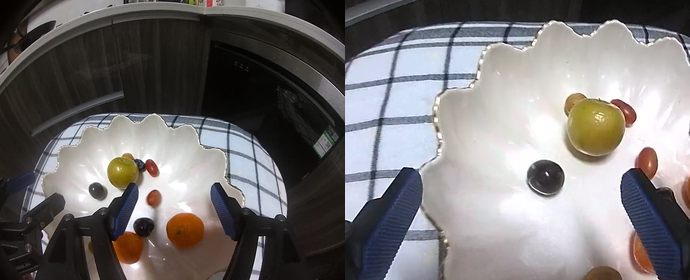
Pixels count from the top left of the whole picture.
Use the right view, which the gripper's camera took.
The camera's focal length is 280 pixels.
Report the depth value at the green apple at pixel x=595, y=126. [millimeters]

203 mm

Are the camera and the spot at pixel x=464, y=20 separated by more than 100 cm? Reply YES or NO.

NO

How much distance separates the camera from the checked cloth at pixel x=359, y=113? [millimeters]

245 mm

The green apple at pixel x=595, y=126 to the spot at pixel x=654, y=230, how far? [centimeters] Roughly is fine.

13 cm

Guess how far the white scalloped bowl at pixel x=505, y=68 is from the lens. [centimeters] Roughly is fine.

22 cm

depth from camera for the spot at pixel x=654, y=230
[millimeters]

79 mm

